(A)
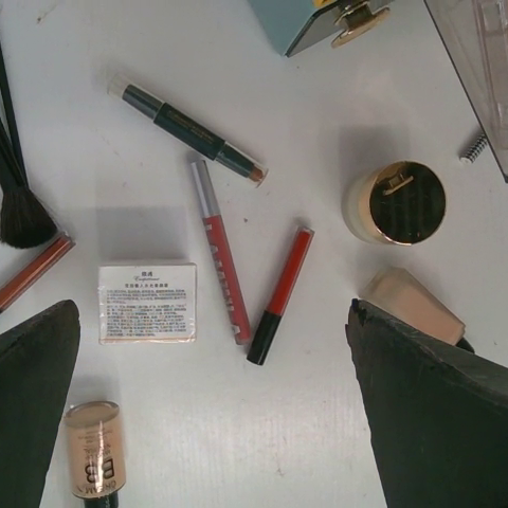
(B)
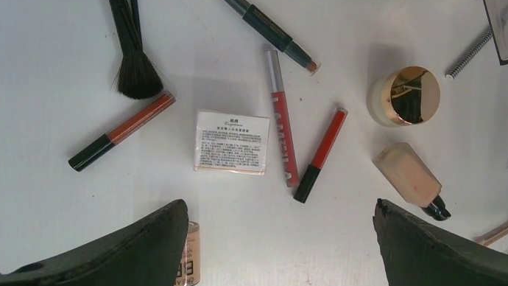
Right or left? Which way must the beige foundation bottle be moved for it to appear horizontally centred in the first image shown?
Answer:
Right.
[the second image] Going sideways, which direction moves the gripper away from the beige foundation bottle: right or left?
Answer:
Left.
